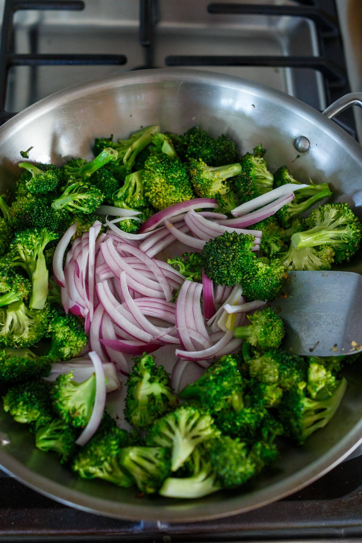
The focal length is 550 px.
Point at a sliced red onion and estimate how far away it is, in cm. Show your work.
Location: (97, 401)
Opposite edges: (84, 444), (96, 353)
Size in pixels = sqrt((96 - 84)**2 + (444 - 353)**2) = 92 px
Physical size ~ 6.8 cm
Depth = focal length * physical size / size in pixels = 550 * 6.8 / 92 = 40.7 cm
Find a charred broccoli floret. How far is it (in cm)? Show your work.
Location: (147, 392)
Opposite edges: (145, 427), (151, 355)
Size in pixels = sqrt((151 - 145)**2 + (427 - 355)**2) = 72 px
Physical size ~ 5.5 cm
Depth = focal length * physical size / size in pixels = 550 * 5.5 / 72 = 42.0 cm
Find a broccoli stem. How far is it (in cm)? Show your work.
Location: (318, 238)
Opposite edges: (291, 241), (348, 233)
Size in pixels = sqrt((348 - 291)**2 + (241 - 233)**2) = 58 px
Physical size ~ 4.9 cm
Depth = focal length * physical size / size in pixels = 550 * 4.9 / 58 = 46.5 cm
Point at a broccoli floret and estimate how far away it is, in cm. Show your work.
Location: (33, 260)
Opposite edges: (29, 228), (39, 308)
Size in pixels = sqrt((39 - 29)**2 + (308 - 228)**2) = 81 px
Physical size ~ 6.8 cm
Depth = focal length * physical size / size in pixels = 550 * 6.8 / 81 = 46.2 cm
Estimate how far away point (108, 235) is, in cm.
50.3
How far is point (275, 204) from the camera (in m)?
0.50
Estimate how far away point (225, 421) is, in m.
0.40
